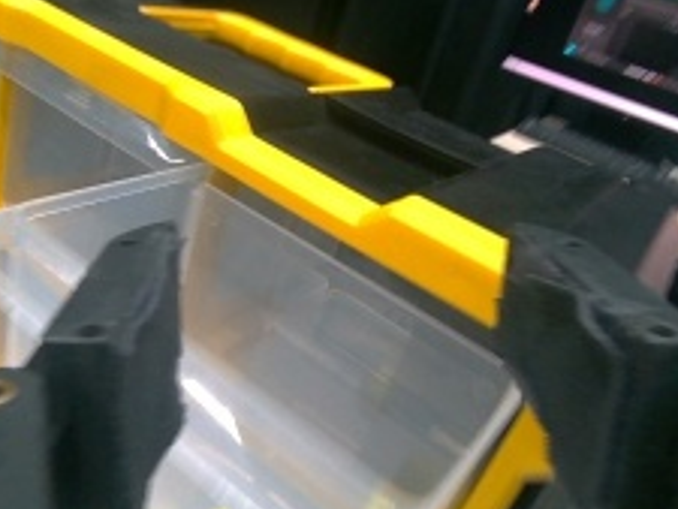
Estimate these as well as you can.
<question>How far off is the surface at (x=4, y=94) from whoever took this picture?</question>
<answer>It's 26.7 centimeters away.</answer>
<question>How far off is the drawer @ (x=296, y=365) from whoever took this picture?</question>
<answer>It's 20.6 centimeters away.</answer>
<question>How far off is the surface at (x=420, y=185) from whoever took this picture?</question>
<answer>It's 21.5 centimeters away.</answer>
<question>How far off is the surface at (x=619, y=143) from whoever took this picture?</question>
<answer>It's 163.2 centimeters away.</answer>
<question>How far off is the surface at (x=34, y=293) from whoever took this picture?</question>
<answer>It's 14.1 centimeters away.</answer>
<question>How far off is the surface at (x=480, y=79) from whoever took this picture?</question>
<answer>It's 200.8 centimeters away.</answer>
